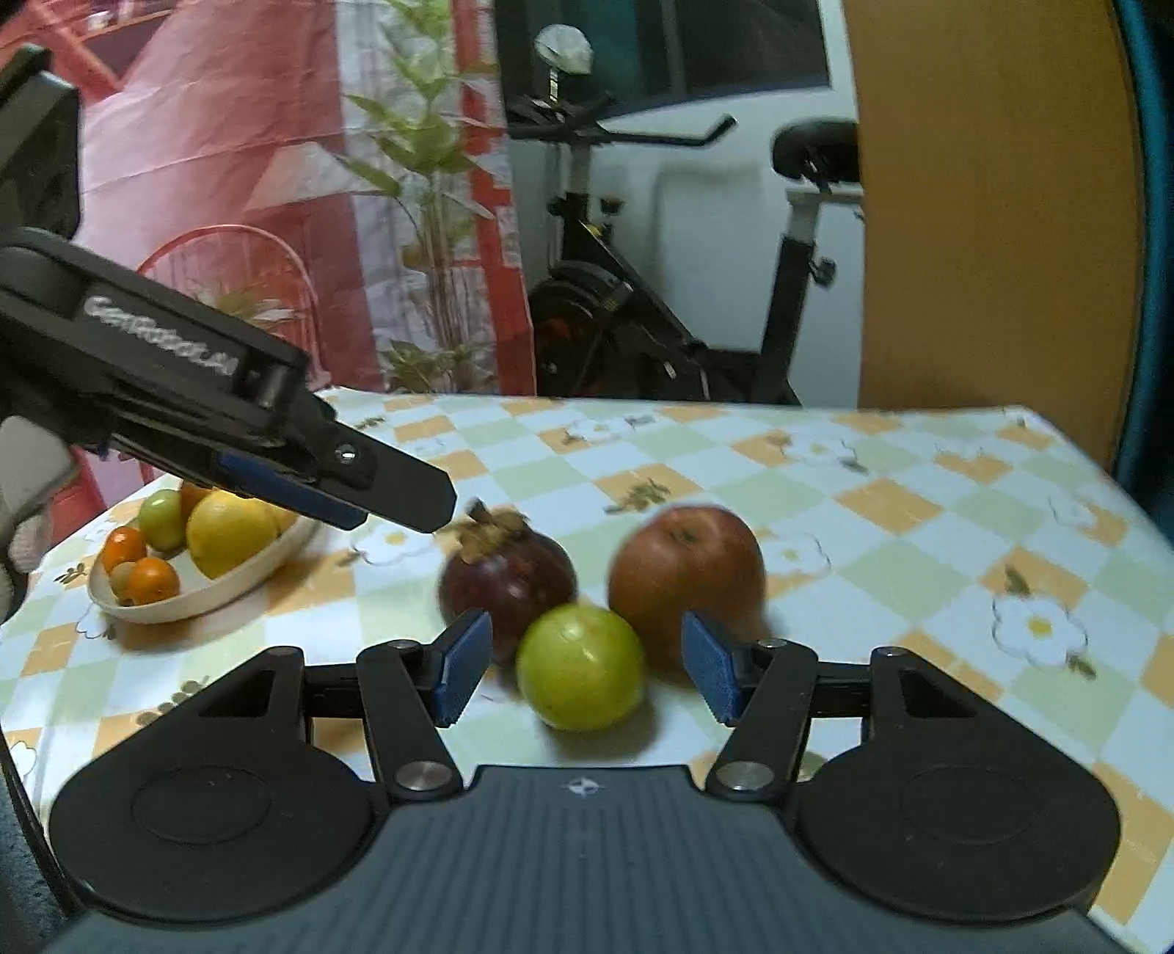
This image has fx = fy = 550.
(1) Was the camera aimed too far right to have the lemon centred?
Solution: yes
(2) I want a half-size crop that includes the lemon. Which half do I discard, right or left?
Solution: right
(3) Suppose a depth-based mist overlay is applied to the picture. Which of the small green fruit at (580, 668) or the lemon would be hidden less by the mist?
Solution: the small green fruit
